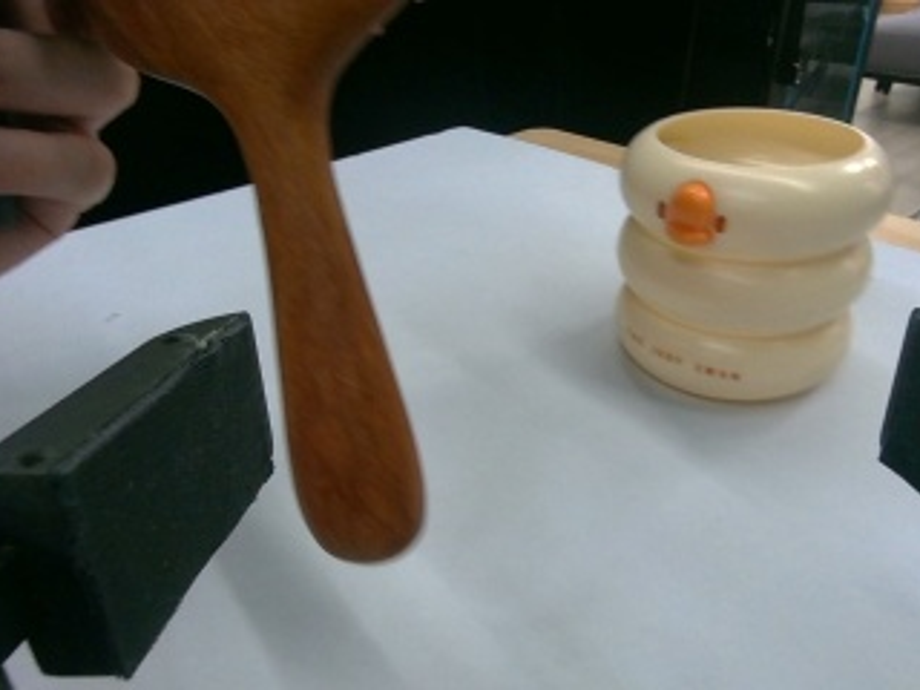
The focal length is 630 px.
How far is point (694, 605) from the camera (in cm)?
18.8
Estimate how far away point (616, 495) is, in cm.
22.5
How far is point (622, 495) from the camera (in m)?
0.225
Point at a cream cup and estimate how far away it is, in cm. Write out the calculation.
Location: (757, 185)
Opposite edges: (622, 185), (889, 185)
Apparent size = 889 − 622 = 267 px
True size ≈ 9.5 cm
Distance from the camera = focal length × true size / apparent size = 630 × 9.5 / 267 = 22.4 cm
